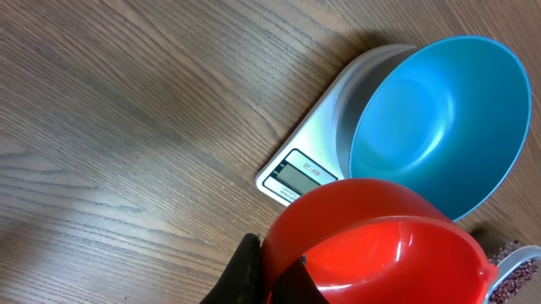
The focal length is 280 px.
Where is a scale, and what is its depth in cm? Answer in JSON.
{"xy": [308, 164], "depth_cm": 29.3}
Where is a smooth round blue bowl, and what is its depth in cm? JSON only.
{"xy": [442, 130], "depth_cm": 29.1}
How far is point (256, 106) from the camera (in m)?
0.28
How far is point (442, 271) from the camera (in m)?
0.10
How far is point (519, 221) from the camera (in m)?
0.45
